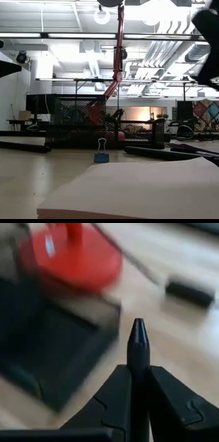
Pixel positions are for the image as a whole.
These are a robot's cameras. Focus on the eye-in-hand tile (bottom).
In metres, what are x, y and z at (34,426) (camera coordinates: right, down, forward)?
(-0.065, 0.081, 0.221)

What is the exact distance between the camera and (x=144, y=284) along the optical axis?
354 millimetres

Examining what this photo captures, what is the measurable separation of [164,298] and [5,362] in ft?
0.682

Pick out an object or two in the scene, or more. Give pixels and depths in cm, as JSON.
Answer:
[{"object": "organizer", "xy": [6, 324], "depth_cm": 29.1}, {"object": "thin black pen", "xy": [138, 351], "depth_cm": 10.6}]

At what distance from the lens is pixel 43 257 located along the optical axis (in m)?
0.338

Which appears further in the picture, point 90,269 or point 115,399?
point 90,269

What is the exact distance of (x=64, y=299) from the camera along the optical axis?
32.3 cm

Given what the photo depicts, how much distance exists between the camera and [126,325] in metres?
0.303

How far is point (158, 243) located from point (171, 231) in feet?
0.177

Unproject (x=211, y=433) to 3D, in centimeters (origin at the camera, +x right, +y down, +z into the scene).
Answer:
(1.8, 1.8, 4.5)

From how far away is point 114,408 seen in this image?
6.7cm

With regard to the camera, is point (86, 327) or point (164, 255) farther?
point (164, 255)

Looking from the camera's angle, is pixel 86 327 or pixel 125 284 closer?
pixel 86 327

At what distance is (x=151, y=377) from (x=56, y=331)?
0.214 meters

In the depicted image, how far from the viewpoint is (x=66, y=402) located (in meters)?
0.237

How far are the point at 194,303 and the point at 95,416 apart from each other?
287 millimetres

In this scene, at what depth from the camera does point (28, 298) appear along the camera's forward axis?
29.3 cm

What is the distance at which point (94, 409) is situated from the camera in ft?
0.221
